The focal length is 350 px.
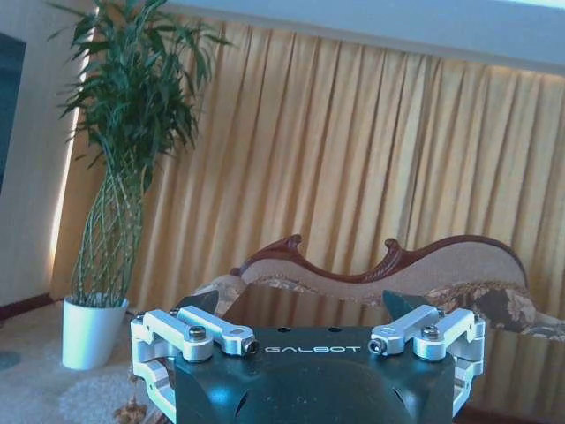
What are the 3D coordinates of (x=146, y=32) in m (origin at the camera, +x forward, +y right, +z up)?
(1.997, -0.797, 1.065)

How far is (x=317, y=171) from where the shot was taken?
2.578 meters

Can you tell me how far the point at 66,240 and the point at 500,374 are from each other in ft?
9.438

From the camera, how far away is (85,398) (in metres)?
1.595

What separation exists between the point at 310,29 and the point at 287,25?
0.552 feet

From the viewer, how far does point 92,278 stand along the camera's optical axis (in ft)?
6.603

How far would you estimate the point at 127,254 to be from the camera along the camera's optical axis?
2050mm

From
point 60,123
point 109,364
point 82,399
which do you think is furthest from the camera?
point 60,123

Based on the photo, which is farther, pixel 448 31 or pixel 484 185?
pixel 484 185

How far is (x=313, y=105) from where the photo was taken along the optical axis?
2.581 metres

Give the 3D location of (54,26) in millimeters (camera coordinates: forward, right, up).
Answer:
(2224, -1479, 1220)

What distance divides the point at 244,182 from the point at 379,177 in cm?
98.5

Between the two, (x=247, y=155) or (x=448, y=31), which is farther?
(x=247, y=155)

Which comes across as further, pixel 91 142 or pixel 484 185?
pixel 484 185

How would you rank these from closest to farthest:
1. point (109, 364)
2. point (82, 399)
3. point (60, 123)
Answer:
1. point (82, 399)
2. point (109, 364)
3. point (60, 123)

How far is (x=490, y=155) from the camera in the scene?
255.8cm

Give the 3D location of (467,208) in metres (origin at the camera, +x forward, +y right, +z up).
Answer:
(2.542, 1.349, 0.054)

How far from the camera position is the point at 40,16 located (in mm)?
2133

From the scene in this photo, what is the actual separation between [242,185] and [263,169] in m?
0.201

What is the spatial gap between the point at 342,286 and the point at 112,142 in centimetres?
149.6

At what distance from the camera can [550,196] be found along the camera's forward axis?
253.5 cm

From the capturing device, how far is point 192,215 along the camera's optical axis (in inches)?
101.99

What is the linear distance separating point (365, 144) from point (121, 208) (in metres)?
1.706
